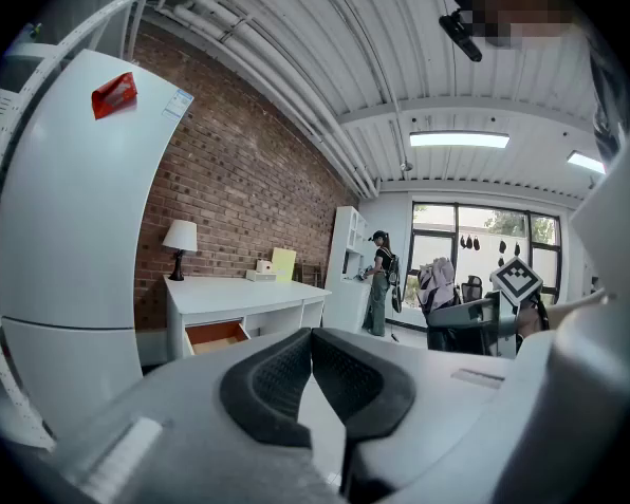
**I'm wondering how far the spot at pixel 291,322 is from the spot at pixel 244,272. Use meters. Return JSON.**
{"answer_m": 0.594}

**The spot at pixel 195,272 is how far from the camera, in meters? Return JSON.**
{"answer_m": 0.971}

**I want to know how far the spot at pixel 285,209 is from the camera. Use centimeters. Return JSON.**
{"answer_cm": 167.3}

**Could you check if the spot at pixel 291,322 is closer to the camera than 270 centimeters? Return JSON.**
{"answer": true}

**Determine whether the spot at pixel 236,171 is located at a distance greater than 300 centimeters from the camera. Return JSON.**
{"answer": false}

